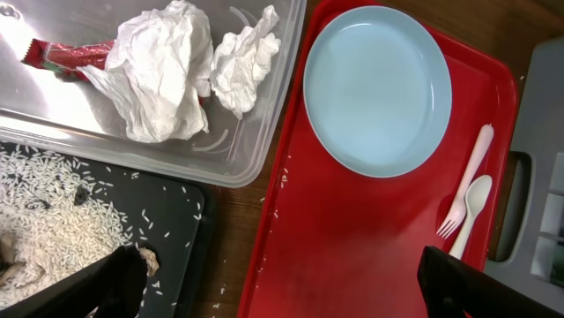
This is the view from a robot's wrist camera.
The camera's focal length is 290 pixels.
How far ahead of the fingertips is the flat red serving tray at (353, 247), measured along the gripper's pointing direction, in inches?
7in.
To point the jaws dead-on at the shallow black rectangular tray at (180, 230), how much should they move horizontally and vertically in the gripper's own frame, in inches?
4in left, then 4in down.
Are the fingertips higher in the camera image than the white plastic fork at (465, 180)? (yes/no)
No.
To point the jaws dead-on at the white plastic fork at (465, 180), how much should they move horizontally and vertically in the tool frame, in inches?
9in right, then 4in down.
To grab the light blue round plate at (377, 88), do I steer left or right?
Right.
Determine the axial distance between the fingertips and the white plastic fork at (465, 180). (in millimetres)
241mm.
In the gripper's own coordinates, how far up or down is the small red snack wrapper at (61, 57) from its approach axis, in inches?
2in up.
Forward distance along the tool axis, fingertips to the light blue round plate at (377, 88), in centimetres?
26cm.
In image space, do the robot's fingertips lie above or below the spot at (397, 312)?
Above.
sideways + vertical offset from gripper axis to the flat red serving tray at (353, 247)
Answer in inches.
3in right, then 6in down.
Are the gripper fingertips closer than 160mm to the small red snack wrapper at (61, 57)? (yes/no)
No.
